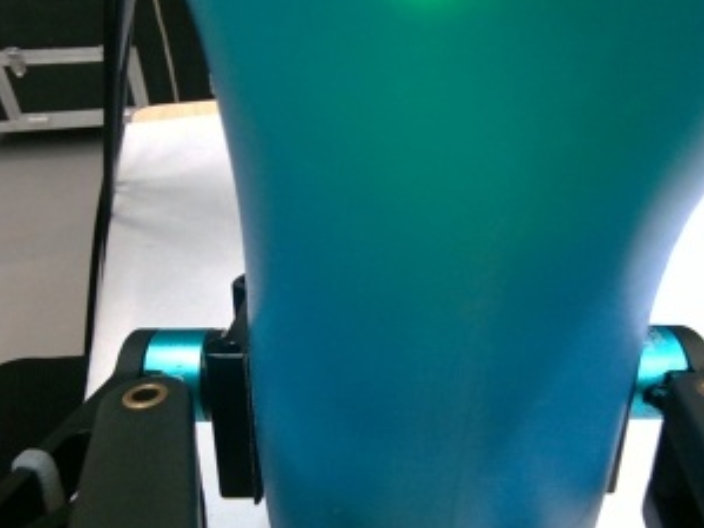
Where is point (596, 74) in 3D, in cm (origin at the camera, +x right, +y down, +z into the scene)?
(2.0, -1.6, 4.3)

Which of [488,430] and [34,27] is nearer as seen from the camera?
[488,430]

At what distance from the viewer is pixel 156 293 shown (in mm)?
265

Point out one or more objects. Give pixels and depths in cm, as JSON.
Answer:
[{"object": "bottle", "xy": [460, 260], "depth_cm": 5.1}]

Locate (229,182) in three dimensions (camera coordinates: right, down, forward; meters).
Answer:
(-0.086, -0.057, 0.357)

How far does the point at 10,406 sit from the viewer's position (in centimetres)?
31.5

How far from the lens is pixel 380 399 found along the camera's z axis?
61mm

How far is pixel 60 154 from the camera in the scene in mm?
1877

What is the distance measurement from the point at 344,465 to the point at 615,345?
3.8 cm

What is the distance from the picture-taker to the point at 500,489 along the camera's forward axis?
0.221ft

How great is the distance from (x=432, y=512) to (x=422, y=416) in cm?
1.7

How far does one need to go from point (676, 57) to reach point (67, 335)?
52.44 inches

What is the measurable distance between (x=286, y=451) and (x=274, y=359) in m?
0.016

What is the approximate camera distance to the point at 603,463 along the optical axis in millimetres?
75

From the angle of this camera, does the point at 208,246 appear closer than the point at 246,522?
No

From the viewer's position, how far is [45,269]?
1.351 m

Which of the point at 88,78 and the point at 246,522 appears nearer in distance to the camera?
the point at 246,522

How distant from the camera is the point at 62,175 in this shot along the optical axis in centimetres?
175.2
